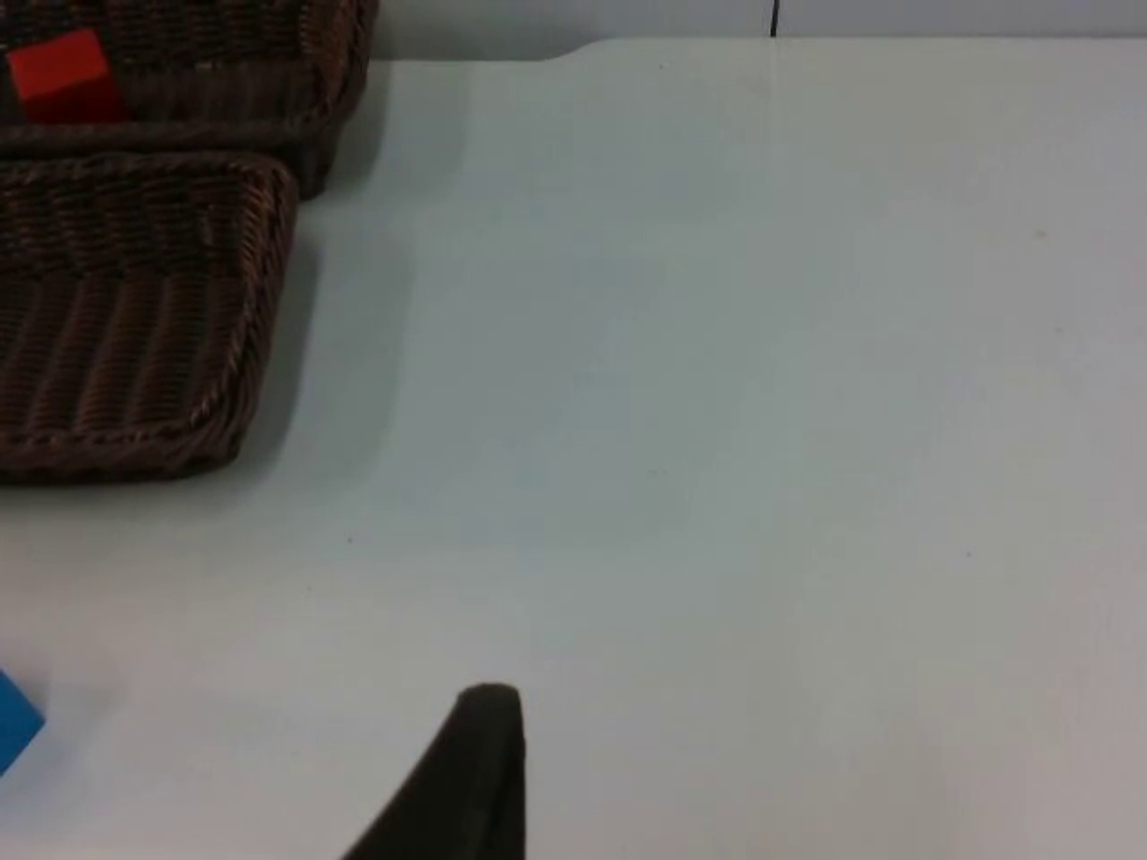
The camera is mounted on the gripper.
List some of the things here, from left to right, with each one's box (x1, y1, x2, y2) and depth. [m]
- brown wicker basket: [0, 154, 298, 482]; 0.559 m
- brown wicker basket: [0, 0, 378, 197]; 0.677 m
- red cube: [7, 29, 127, 124]; 0.592 m

